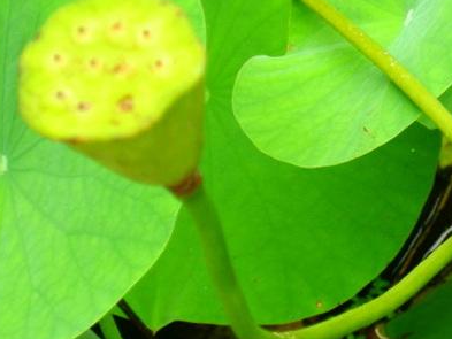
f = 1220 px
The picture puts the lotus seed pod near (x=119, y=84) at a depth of 15.7 inches.
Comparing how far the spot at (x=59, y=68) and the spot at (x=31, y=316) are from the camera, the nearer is the spot at (x=59, y=68).
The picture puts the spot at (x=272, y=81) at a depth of 28.0 inches.
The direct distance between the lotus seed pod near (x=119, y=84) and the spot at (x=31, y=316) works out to 10.4 inches.
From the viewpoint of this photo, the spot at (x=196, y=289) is 31.2 inches away.
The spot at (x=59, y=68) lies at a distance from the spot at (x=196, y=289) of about 16.1 inches.
